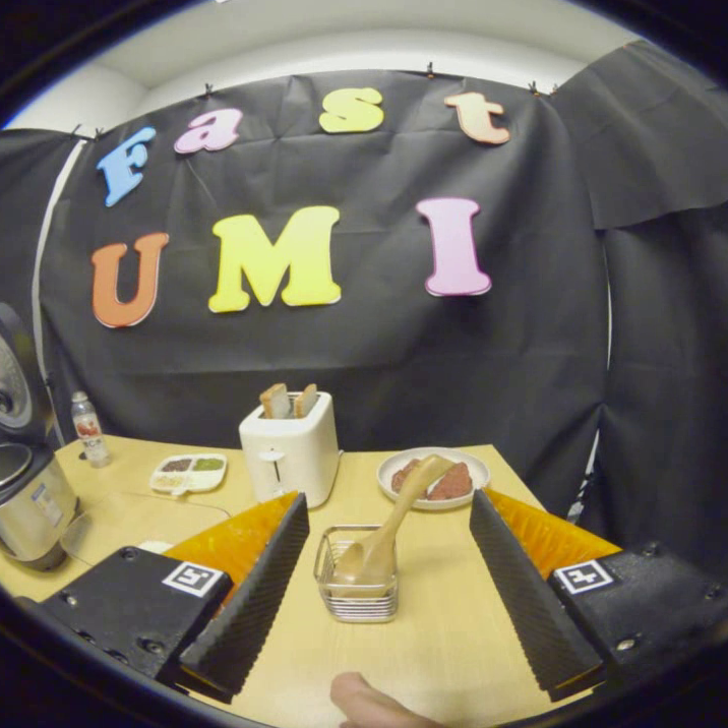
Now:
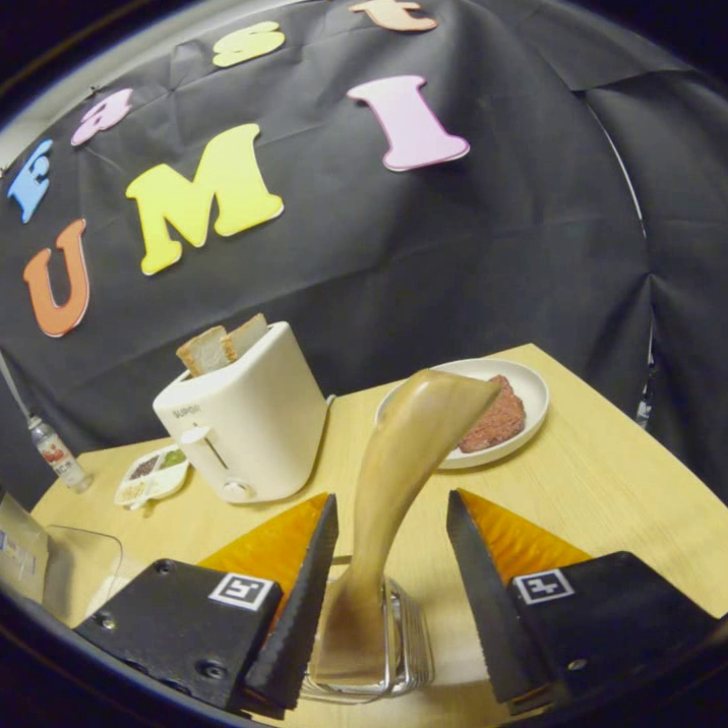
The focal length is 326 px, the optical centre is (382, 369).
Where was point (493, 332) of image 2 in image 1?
[466, 431]
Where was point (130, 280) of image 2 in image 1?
[195, 308]
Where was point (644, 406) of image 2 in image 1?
[578, 505]
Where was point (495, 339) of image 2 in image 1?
[466, 436]
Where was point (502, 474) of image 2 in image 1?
[450, 518]
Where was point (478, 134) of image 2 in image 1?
[502, 268]
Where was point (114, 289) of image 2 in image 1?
[177, 310]
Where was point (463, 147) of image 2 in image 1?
[486, 285]
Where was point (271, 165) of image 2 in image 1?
[340, 255]
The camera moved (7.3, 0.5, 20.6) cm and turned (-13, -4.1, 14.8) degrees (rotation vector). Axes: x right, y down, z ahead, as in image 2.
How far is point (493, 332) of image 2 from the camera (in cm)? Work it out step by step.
Same point in image 1: (466, 431)
Lens distortion: too large to triangulate
Depth: about 62.8 cm
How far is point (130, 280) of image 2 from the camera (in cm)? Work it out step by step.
Same point in image 1: (195, 308)
Lens distortion: too large to triangulate
Depth: about 55.4 cm
